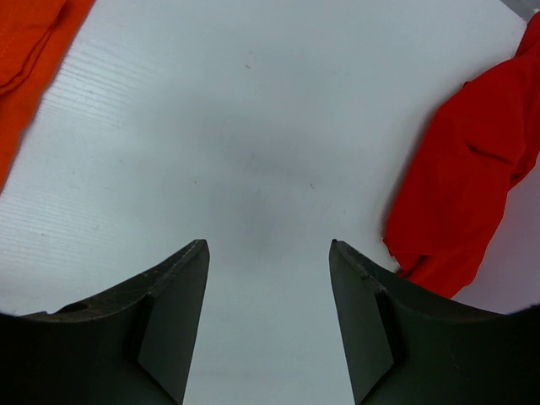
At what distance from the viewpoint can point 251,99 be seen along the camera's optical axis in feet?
0.910

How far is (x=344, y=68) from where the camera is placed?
29.9 centimetres

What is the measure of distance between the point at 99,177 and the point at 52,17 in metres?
0.109

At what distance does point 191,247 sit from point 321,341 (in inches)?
11.22

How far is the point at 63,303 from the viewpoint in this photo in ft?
0.872

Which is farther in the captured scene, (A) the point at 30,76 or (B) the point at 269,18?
(B) the point at 269,18

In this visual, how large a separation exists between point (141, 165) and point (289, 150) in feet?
0.416

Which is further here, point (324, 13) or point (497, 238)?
point (497, 238)

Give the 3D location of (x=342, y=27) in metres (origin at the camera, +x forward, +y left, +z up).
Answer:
(0.288, -0.066, 0.152)

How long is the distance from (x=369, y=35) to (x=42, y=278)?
34.4 cm

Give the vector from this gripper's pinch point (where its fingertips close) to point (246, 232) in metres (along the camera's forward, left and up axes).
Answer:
(0.156, 0.019, -0.008)

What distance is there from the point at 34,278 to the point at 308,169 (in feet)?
0.796

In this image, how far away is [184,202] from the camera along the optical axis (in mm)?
279

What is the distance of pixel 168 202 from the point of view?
275 millimetres

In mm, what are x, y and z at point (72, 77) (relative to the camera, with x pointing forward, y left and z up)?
(232, 137, 87)

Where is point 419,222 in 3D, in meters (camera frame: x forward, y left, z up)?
(0.317, -0.146, -0.020)

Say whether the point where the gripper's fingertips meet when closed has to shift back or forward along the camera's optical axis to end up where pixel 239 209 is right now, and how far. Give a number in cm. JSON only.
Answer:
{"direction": "forward", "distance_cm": 14.8}

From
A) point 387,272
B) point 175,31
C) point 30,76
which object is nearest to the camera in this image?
point 387,272

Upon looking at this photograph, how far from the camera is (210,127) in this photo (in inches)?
10.70

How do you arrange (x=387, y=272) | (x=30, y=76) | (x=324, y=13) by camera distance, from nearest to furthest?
1. (x=387, y=272)
2. (x=30, y=76)
3. (x=324, y=13)

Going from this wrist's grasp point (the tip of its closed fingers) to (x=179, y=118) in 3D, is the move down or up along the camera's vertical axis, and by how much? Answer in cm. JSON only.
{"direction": "up", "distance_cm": 8.6}

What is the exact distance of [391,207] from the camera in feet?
1.158

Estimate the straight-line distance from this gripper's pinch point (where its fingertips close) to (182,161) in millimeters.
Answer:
149

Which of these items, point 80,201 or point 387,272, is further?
point 80,201

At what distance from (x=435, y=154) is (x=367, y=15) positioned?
0.142 m

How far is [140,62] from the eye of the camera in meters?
0.244

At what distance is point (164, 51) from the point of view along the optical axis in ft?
0.811
